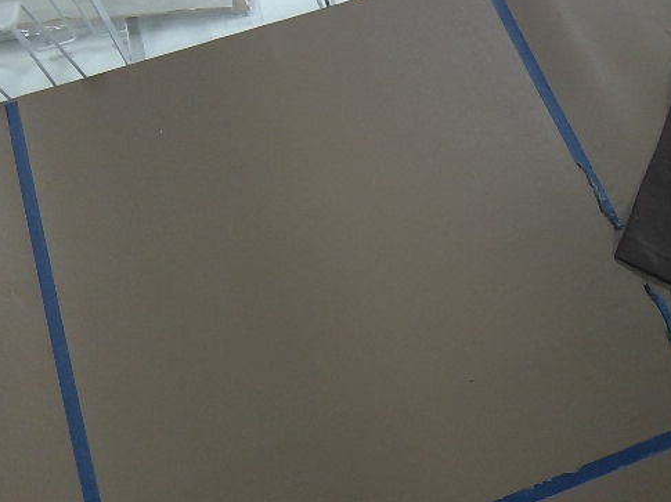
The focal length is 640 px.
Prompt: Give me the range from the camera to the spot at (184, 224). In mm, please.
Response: Roughly 480 mm.

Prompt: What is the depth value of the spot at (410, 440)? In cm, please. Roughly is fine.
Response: Depth: 43 cm.

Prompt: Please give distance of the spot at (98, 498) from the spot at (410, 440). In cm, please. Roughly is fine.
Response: Roughly 21 cm in a straight line.

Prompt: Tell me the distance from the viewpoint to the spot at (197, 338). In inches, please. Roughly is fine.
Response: Its depth is about 18 in.

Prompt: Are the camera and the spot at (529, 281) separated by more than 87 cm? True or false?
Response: False

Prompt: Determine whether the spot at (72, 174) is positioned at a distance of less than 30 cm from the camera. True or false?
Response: False

